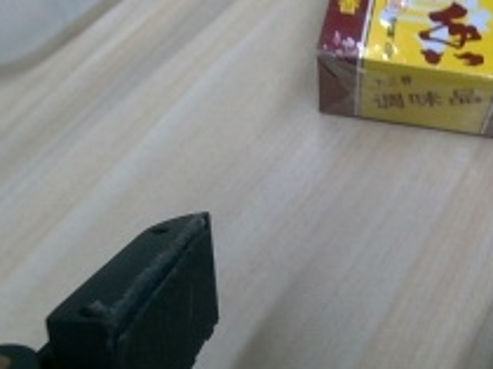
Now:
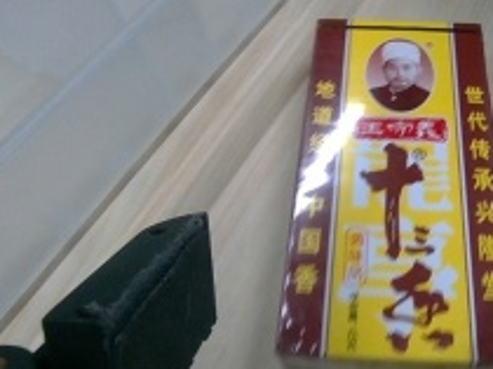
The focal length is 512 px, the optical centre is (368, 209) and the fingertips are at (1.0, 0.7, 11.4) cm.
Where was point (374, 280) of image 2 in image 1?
[413, 11]
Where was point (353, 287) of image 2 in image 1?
[393, 14]
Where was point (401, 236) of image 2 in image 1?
out of view
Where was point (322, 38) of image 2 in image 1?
out of view
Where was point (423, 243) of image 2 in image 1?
out of view
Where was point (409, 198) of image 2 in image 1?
out of view
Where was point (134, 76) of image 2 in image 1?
out of view
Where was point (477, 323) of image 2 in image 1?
out of view
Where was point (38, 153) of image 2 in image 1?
out of view
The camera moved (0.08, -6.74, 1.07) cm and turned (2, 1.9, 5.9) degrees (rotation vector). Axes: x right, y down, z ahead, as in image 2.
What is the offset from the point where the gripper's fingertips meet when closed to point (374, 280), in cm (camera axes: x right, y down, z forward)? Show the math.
In image 1: (413, 11)
Lens distortion: small
With the camera's turn undone = (413, 11) rotated by (-2, -1.9, -5.9) degrees = (376, 29)
Disparity in y = 29 − 280 = -251 px
Pixels from centre = 29 − 209 = -180 px
Depth = (focal length × move down − pixels from centre × move ahead) / disparity = (512 × (-6.74) − (-180) × 1.07) / (-251) = (-3450.88 − (-192.6)) / (-251) = -3258.28 / (-251) = 13.0 cm
Right of the camera = (x − centre x) × depth / focal length = (374 − 368) × 13.0 / 512 = 0.2 cm
Down from the camera = (y − centre y) × depth / focal length = (280 − 209) × 13.0 / 512 = 1.8 cm
From the fingertips = (right, down, depth) − fingertips = (0.2, 1.8, 13.0) − (1.0, 0.7, 11.4) = (-0.8, 1.1, 1.6) cm
Is that point where the fingertips would close? maybe
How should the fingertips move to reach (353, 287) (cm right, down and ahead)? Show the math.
In image 1: (393, 14)
Lens distortion: small
With the camera's turn undone = (393, 14) rotated by (-2, -1.9, -5.9) degrees = (357, 34)
Disparity in y = 34 − 287 = -253 px
Pixels from centre = 34 − 209 = -175 px
Depth = (focal length × move down − pixels from centre × move ahead) / disparity = (512 × (-6.74) − (-175) × 1.07) / (-253) = (-3450.88 − (-187.25)) / (-253) = -3263.63 / (-253) = 12.9 cm
Right of the camera = (x − centre x) × depth / focal length = (353 − 368) × 12.9 / 512 = -0.4 cm
Down from the camera = (y − centre y) × depth / focal length = (287 − 209) × 12.9 / 512 = 2.0 cm
From the fingertips = (right, down, depth) − fingertips = (-0.4, 2.0, 12.9) − (1.0, 0.7, 11.4) = (-1.4, 1.3, 1.5) cm
Is that point where the fingertips would close? maybe
